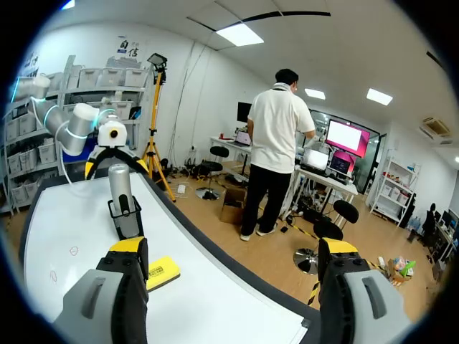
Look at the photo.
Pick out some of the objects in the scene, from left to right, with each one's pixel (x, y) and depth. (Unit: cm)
1. white storage bin: [122, 109]; 131.7 cm
2. black bottle holder: [128, 225]; 27.9 cm
3. white storage bin: [134, 77]; 128.7 cm
4. yellow whiteboard eraser: [163, 271]; 23.4 cm
5. black stool: [208, 193]; 217.3 cm
6. cardboard box: [232, 212]; 163.5 cm
7. laptop: [242, 138]; 238.1 cm
8. black computer monitor: [243, 108]; 244.6 cm
9. large display screen: [351, 139]; 146.3 cm

